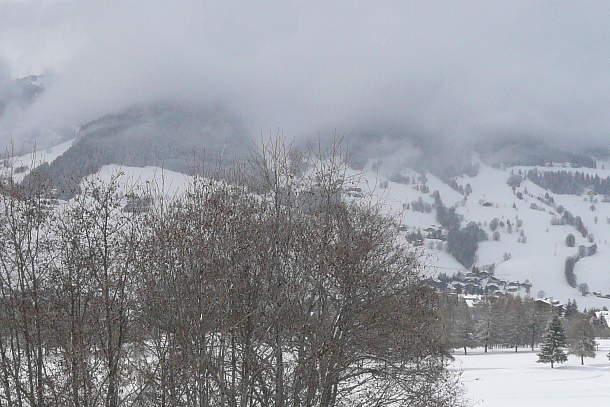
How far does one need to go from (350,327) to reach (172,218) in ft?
12.8

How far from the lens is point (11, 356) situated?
11803 mm

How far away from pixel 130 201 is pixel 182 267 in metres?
2.20

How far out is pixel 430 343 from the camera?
1442 cm

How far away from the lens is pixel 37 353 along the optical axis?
1024 centimetres

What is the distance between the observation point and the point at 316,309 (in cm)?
1172

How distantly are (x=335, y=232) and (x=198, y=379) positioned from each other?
431 cm

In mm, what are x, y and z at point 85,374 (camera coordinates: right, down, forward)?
(-3576, 2777, 10018)

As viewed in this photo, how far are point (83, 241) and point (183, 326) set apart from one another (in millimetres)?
2506

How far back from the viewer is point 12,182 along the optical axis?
10.9 meters

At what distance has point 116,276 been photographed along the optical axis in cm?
1086

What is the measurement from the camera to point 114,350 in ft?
34.0

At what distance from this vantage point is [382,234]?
47.5 ft

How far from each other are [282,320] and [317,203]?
328 cm

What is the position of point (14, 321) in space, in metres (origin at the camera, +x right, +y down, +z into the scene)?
(-4.89, 1.96, 10.27)

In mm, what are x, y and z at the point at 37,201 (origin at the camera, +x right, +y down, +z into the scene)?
(-4556, -48, 10715)

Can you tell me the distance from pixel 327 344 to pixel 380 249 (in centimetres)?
358

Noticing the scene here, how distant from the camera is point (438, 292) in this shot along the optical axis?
16410 millimetres
